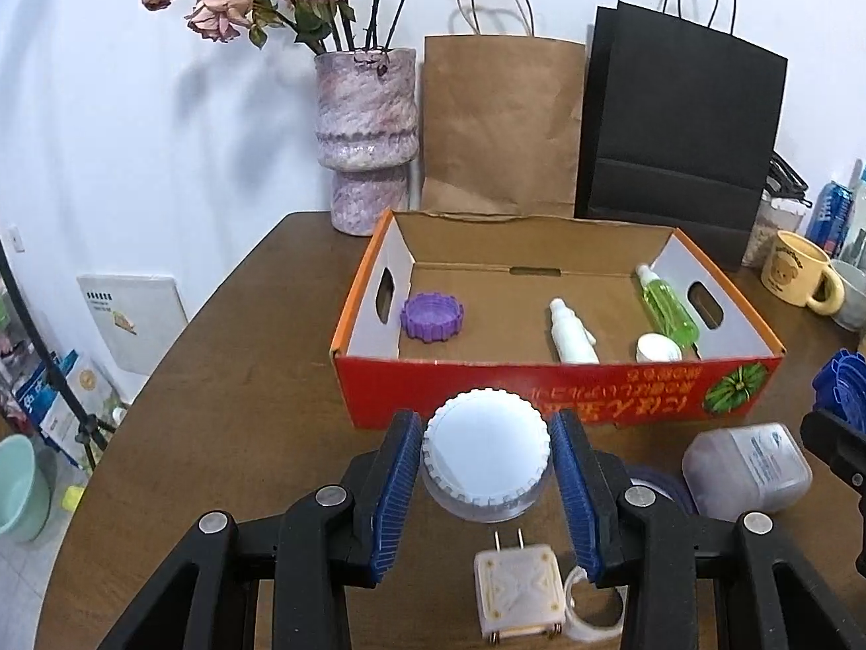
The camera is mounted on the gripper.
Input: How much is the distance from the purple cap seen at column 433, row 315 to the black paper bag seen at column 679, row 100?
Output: Roughly 38.0 centimeters.
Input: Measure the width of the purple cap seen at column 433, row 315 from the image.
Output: 5.3 centimeters wide.
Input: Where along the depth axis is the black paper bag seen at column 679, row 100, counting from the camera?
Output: Its depth is about 39.8 centimeters.
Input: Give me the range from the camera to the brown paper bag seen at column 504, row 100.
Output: Approximately 45.3 centimeters.
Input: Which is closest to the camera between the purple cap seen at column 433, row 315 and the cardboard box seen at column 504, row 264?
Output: I'd say the purple cap.
